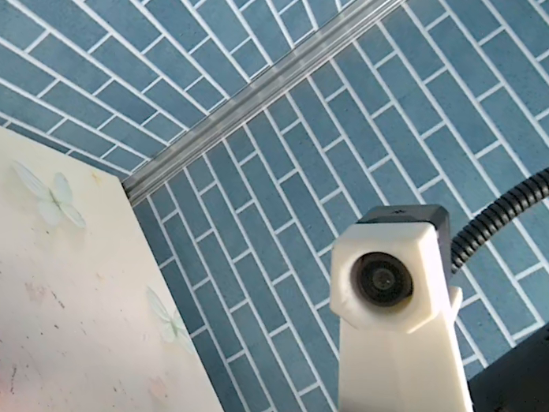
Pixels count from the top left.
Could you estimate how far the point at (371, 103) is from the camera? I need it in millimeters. That's 831 mm.
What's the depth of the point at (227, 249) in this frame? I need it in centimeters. It's about 85.7 cm away.
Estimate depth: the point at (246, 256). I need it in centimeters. The camera is 84.7 cm from the point at (246, 256).
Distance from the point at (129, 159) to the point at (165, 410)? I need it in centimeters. Just about 39.8 cm.
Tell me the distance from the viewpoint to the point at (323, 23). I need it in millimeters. The camera is 838 mm from the point at (323, 23).
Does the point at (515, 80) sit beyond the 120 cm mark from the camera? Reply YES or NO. NO.
